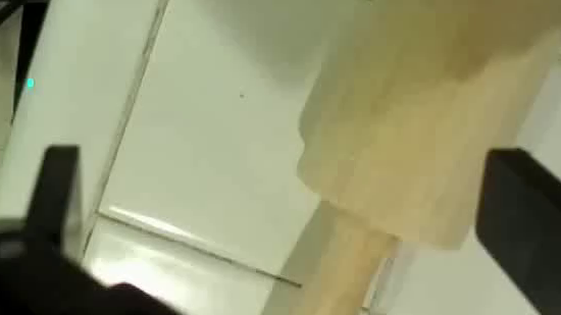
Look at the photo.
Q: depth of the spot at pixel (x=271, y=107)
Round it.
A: Approx. 28 centimetres.
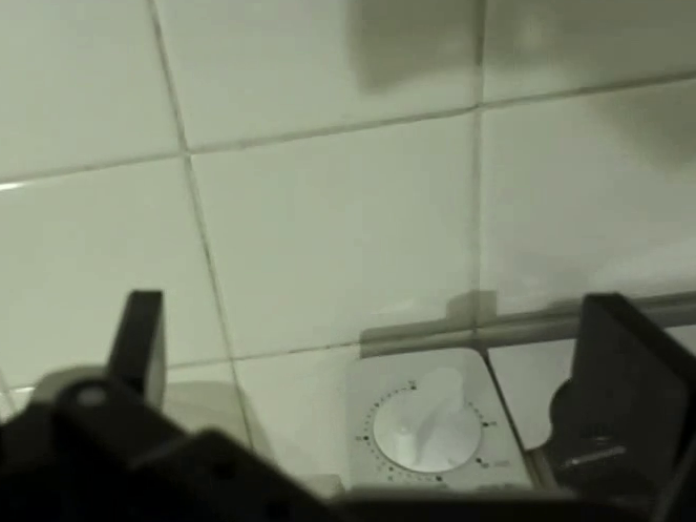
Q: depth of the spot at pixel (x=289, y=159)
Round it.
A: Approx. 30 centimetres.
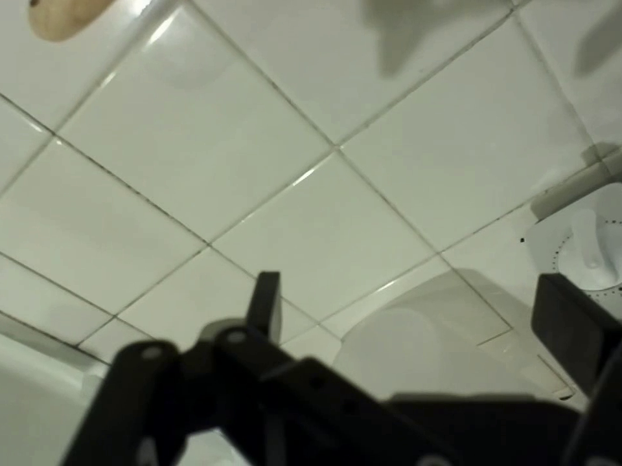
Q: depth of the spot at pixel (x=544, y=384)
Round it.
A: Approx. 44 centimetres.
